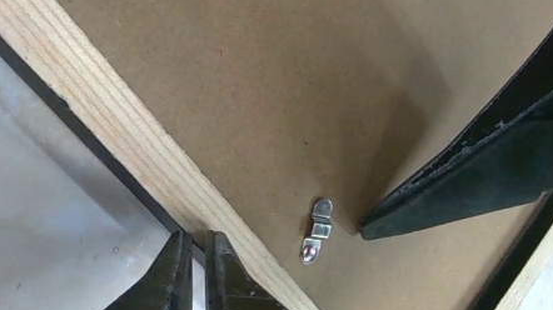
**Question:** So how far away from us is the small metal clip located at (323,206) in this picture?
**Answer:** That's 18 cm.

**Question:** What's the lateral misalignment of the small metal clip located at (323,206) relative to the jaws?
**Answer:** 4 cm right to line up with the small metal clip located at (323,206).

